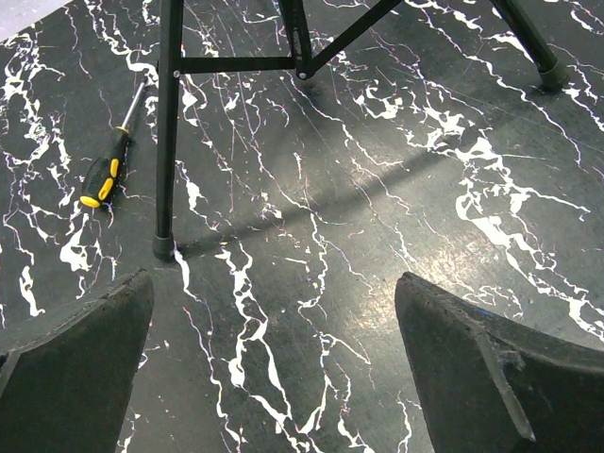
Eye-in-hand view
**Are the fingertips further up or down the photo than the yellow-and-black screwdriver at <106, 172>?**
In the photo, the fingertips appear further down.

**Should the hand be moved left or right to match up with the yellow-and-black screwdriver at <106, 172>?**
Looks like left.

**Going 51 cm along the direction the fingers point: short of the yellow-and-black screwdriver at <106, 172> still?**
no

